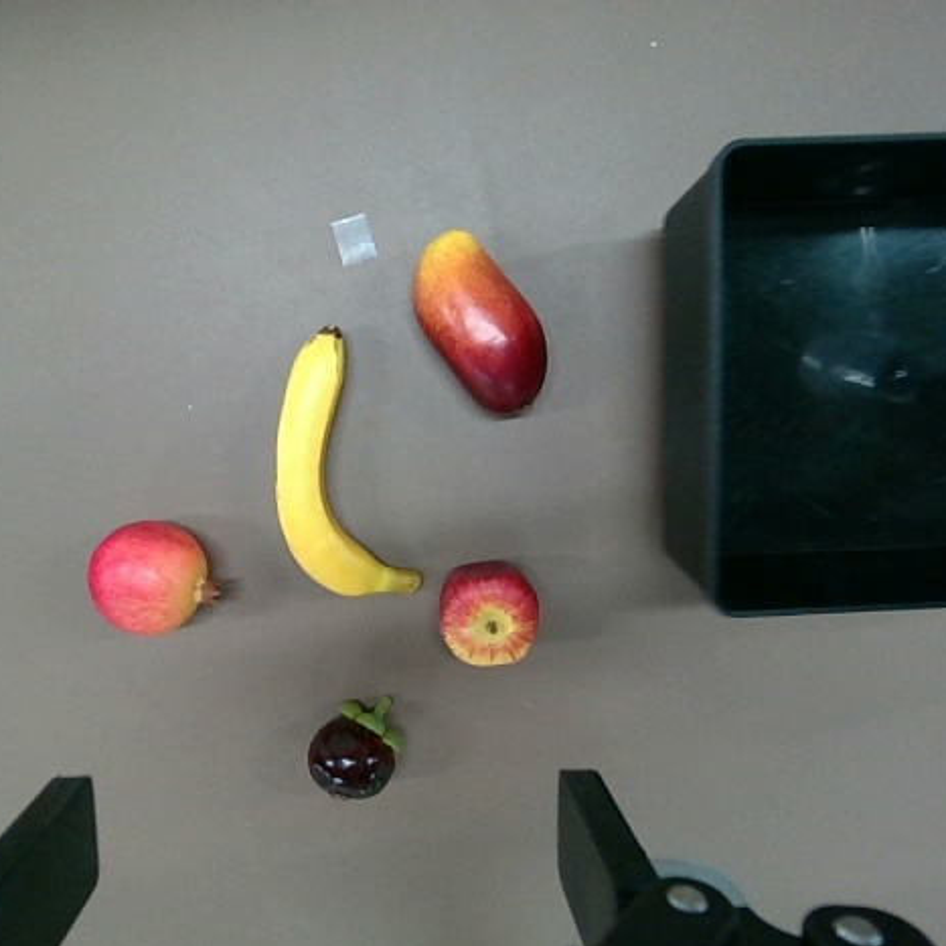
Input: Compared with the yellow banana, which side edge of the frame is the red apple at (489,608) closer to, right or left?
Output: Right
Input: If this photo were turned upside down, would the red apple show up to the left or right of the yellow banana?
Output: Left
